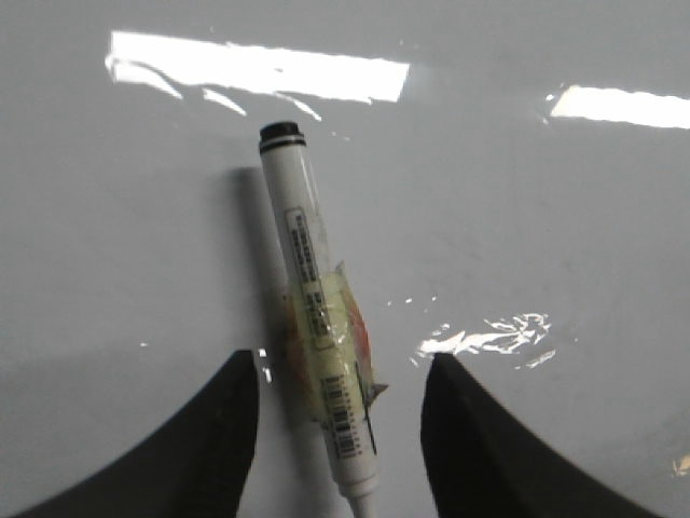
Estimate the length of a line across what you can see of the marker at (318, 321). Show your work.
Physical size ≈ 1.7 cm
Opposite edges: (296, 326), (349, 315)
Apparent size = √((349 − 296)² + (326 − 315)²) = 54 px
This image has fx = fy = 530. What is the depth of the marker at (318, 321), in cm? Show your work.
Distance = focal length × physical size ÷ apparent size = 530 × 1.7 ÷ 54 = 16.7 cm
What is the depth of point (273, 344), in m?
0.180
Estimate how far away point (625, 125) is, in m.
0.280
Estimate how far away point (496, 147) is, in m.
0.237
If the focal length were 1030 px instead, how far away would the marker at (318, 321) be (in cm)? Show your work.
Distance = focal length × physical size ÷ apparent size = 1030 × 1.7 ÷ 54 = 32.4 cm
